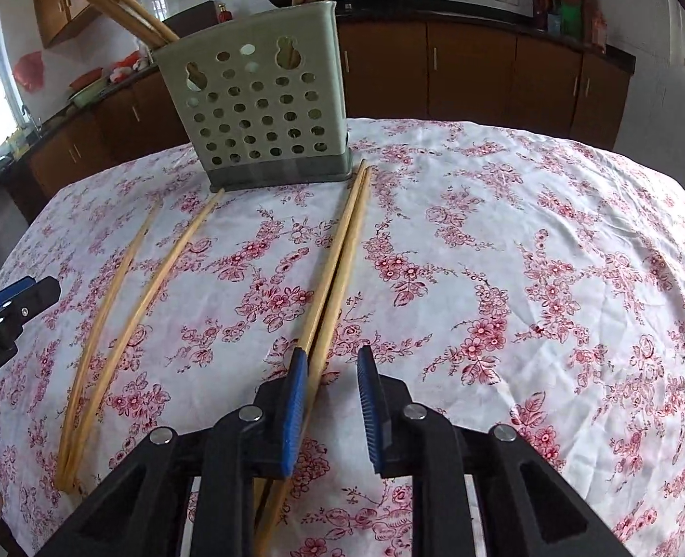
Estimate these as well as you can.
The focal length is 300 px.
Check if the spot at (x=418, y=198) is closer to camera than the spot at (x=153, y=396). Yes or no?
no
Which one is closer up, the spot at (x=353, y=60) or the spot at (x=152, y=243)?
the spot at (x=152, y=243)
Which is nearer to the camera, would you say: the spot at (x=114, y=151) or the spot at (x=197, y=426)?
the spot at (x=197, y=426)
